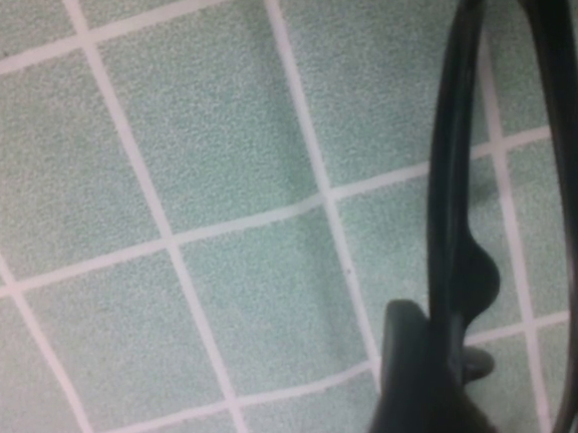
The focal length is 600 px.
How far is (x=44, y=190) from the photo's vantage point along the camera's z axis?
0.139 meters

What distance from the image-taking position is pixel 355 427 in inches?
6.47

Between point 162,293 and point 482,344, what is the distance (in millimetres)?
82

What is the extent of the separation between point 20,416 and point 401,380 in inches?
4.71

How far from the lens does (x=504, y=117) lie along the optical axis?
0.137m

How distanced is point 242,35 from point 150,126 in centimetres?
2.9

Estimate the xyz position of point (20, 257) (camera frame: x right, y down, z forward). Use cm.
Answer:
(-6.4, 1.0, 14.5)

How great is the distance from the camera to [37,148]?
0.136 meters

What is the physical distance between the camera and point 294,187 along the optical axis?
0.141 meters

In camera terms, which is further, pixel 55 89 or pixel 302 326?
pixel 302 326

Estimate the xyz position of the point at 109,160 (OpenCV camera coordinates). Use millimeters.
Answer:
(-41, -13, 138)

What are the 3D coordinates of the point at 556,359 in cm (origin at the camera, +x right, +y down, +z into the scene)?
(6.9, 3.7, 15.7)

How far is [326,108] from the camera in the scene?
0.135m

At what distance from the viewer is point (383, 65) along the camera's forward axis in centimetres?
13.2

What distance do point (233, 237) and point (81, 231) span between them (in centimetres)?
3.6

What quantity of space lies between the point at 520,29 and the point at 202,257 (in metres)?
0.087

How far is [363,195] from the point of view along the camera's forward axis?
142mm

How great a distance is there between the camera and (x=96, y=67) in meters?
0.131

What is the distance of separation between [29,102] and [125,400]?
7.9 cm

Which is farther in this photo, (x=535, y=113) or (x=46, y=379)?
(x=46, y=379)

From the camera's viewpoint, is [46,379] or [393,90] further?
[46,379]
